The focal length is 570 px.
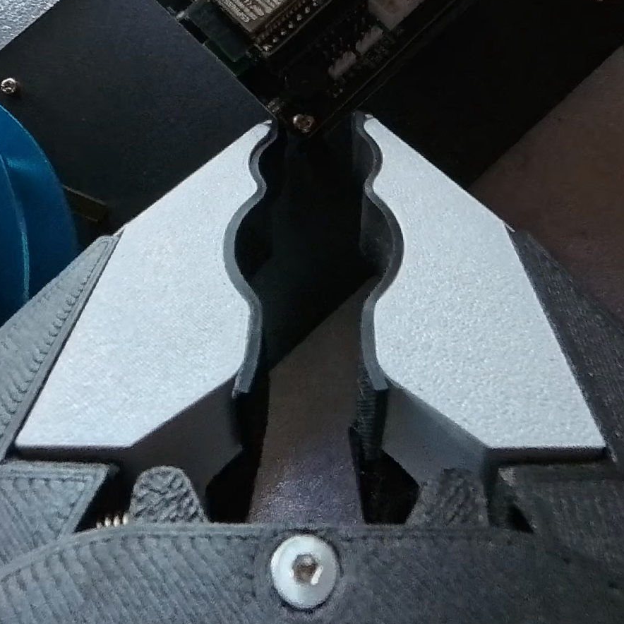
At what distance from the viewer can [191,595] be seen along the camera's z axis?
0.056m

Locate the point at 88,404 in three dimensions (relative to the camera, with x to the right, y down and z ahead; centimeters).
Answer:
(-2.7, 1.0, 7.4)

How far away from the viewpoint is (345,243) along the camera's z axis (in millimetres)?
149

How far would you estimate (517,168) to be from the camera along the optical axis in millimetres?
150

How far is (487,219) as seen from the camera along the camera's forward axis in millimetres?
96

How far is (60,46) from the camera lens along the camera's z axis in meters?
0.163

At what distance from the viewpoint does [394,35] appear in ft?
0.420

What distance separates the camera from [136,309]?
0.084 metres

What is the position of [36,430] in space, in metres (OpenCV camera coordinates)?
(-0.032, 0.012, 0.072)

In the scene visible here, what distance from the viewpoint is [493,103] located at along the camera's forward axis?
142 millimetres

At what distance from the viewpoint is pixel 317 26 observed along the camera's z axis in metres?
0.121
